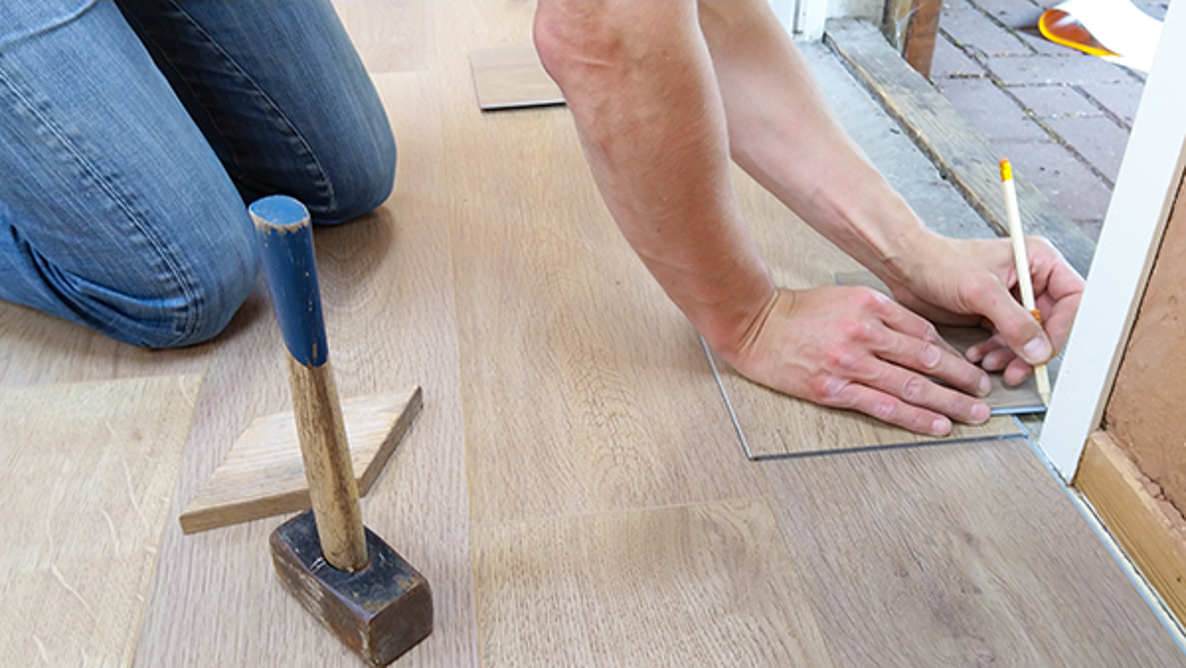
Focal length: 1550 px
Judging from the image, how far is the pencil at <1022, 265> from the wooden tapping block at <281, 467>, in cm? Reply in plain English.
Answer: The vector from the pencil at <1022, 265> to the wooden tapping block at <281, 467> has a length of 49.8 cm.
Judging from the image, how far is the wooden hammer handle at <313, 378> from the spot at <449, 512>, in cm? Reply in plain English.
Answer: The vector from the wooden hammer handle at <313, 378> to the spot at <449, 512> has a length of 19.7 cm.
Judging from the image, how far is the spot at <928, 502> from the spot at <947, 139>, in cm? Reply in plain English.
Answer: The vector from the spot at <928, 502> to the spot at <947, 139> has a length of 48.3 cm.
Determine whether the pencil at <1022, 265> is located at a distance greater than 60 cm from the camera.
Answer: yes
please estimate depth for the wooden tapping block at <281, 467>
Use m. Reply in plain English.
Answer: The z-distance from the camera to the wooden tapping block at <281, 467> is 0.967 m.
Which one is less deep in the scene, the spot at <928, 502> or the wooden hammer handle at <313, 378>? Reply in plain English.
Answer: Between the spot at <928, 502> and the wooden hammer handle at <313, 378>, the lens is nearest to the wooden hammer handle at <313, 378>.
